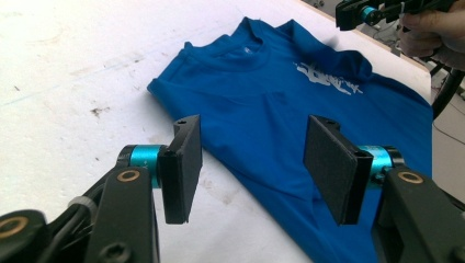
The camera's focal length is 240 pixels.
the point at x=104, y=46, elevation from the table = 0 mm
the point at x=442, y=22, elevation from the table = 106 mm
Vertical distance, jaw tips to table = 70 mm
